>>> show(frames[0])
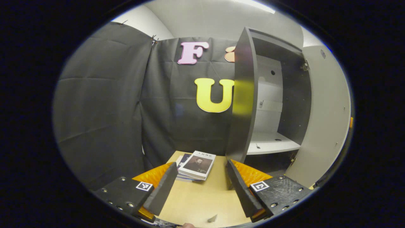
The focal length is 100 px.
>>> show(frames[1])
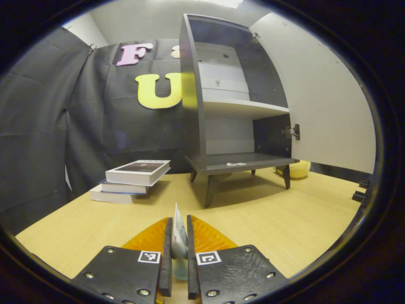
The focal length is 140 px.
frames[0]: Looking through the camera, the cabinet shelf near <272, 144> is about 40.9 centimeters away.
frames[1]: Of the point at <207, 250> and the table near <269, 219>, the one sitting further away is the table near <269, 219>.
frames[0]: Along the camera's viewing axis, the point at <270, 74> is 54.4 centimeters out.
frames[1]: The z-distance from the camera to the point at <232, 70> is 66.0 centimeters.
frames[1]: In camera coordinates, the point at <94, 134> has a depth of 64.2 centimeters.
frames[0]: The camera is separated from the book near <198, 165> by 56.6 centimeters.
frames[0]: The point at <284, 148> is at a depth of 33.5 centimeters.
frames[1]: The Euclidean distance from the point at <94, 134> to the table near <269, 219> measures 99.0 centimeters.
